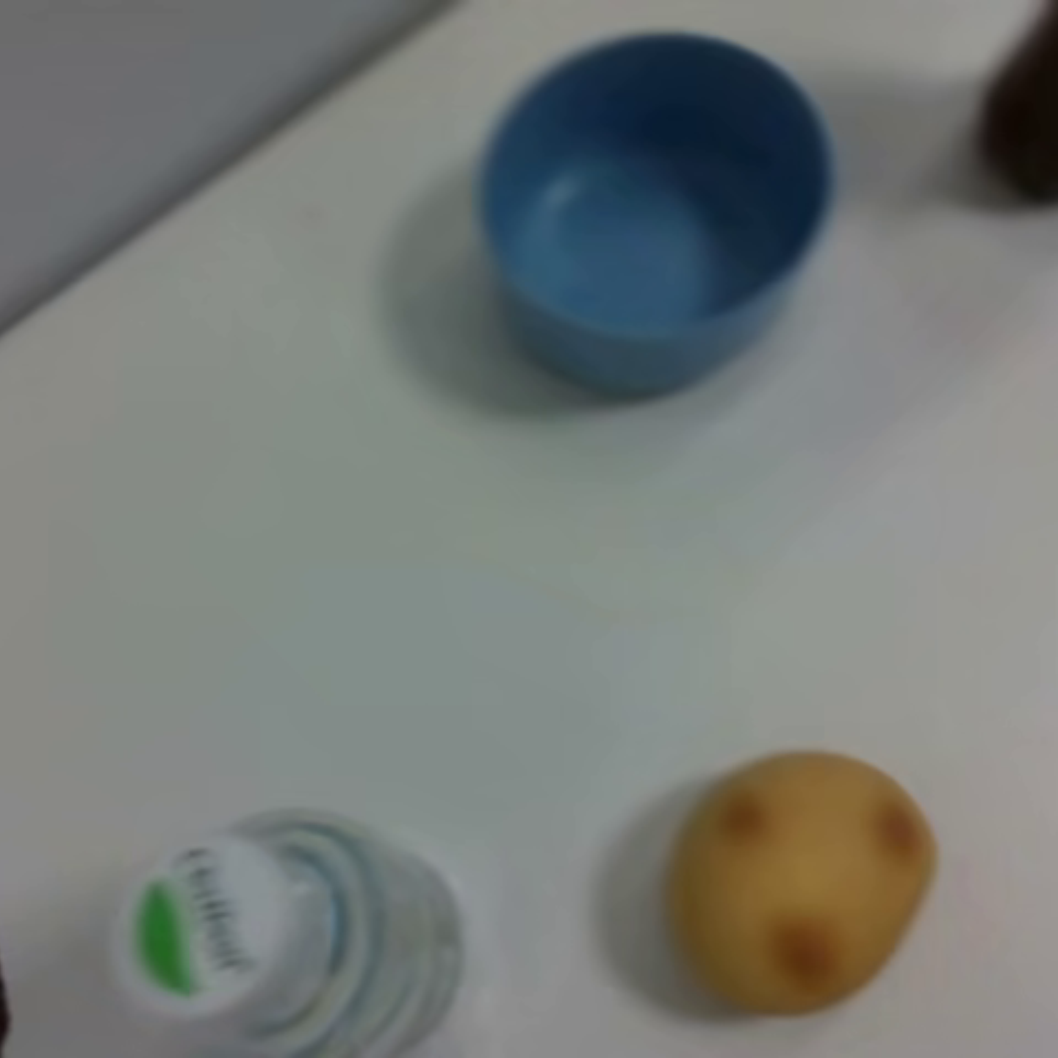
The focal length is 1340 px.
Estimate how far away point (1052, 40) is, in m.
0.444
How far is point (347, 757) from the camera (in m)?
0.423
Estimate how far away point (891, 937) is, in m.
0.357
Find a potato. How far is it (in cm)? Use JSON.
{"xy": [807, 858], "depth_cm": 35.3}
